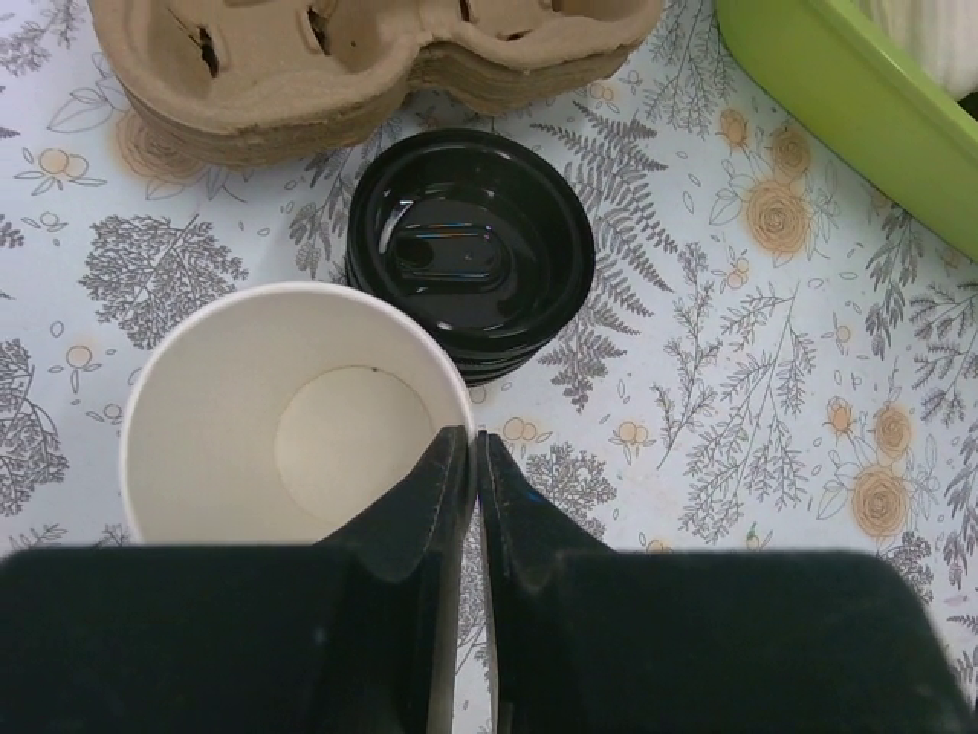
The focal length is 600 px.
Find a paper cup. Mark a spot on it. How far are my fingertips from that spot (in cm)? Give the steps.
Where the fingertips would meet: at (471, 445), depth ≈ 14.9 cm
Paper cup: at (294, 398), depth ≈ 20.1 cm
Forward = object depth - fingertip depth = 20.1 - 14.9 = 5.2 cm
Right of the fingertips ≈ -6.0 cm
Down from the fingertips ≈ -0.9 cm
Distance = sqrt(forward^2 + right^2 + down^2) = sqrt(5.2^2 + (-6.0)^2 + (-0.9)^2) = 8.0 cm
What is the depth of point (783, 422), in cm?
32.6
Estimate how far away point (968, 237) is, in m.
0.345
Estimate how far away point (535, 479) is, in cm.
28.7
